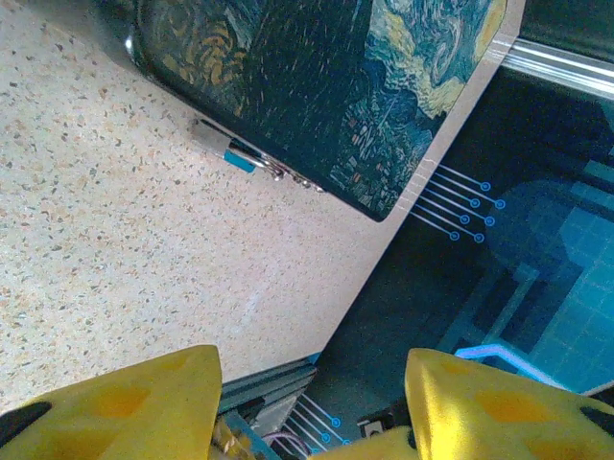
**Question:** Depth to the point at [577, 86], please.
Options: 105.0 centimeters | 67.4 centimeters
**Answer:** 67.4 centimeters

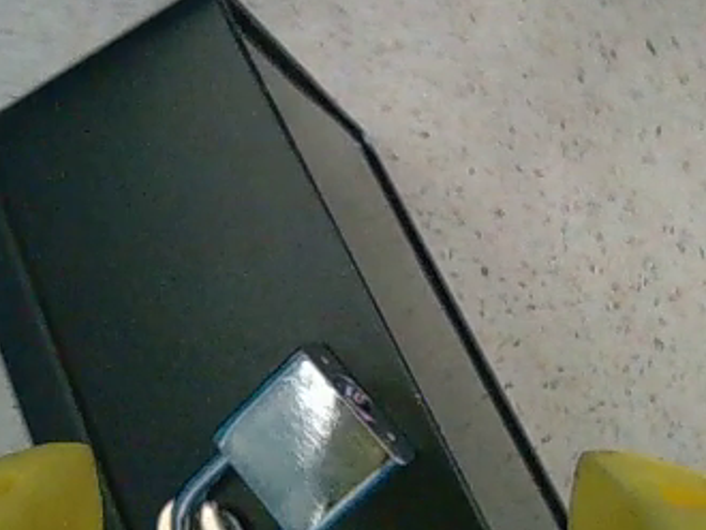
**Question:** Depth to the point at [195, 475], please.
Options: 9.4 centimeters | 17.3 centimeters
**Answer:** 17.3 centimeters

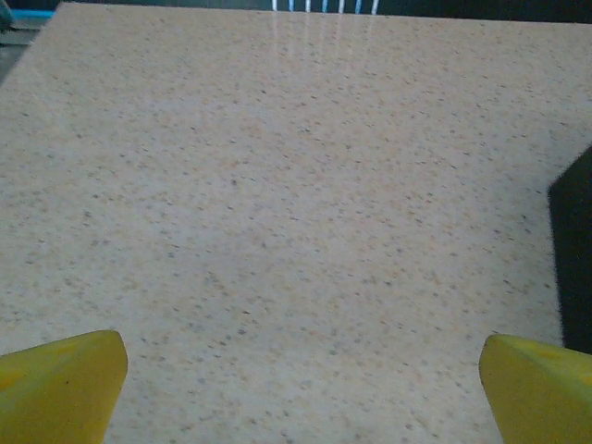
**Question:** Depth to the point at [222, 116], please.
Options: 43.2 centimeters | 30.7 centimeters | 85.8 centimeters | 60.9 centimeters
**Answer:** 30.7 centimeters

